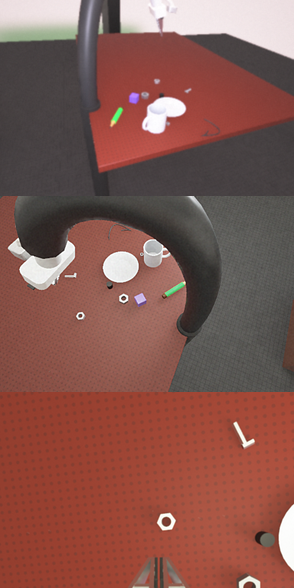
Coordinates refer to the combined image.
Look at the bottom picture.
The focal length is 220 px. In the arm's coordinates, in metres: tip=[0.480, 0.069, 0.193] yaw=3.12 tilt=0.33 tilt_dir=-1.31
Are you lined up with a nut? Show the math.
Nut: at (166, 527)
Spot straight below the gripper: (173, 523)
Offset right in the image ≈ -0.011 m
Offset up in the image ≈ -0.006 m
Image right, in the arm's axes = (cos(yaw), sin(yaw)) = (cos(3.12), sin(3.12)) = (-1.000, 0.022)
Image up, in the arm's axes = (-sin(yaw), cos(yaw)) = (-0.022, -1.000)
Move = offset right × image right + offset up × image up = -0.011 × (-1.000, 0.022) + (-0.006) × (-0.022, -1.000) = (0.011, 0.006) m
Goal = tip + move = (0.480, 0.069) + (0.011, 0.006) = (0.491, 0.075) m
Length of the move = √(0.011² + 0.006²) = 0.013 m
Lined up (within 0.02 m)? 0.013 < 0.02, so yes
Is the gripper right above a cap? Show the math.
Cap: at (264, 539)
Spot straight below the gripper: (173, 523)
Offset right in the image ≈ 0.140 m
Offset up in the image ≈ -0.023 m
Image right, in the arm's axes = (cos(yaw), sin(yaw)) = (cos(3.12), sin(3.12)) = (-1.000, 0.022)
Image up, in the arm's axes = (-sin(yaw), cos(yaw)) = (-0.022, -1.000)
Move = offset right × image right + offset up × image up = 0.140 × (-1.000, 0.022) + (-0.023) × (-0.022, -1.000) = (-0.139, 0.026) m
Goal = tip + move = (0.480, 0.069) + (-0.139, 0.026) = (0.341, 0.095) m
Length of the move = √((-0.139)² + 0.026²) = 0.141 m
Lined up (within 0.02 m)? 0.141 ≥ 0.02, so no
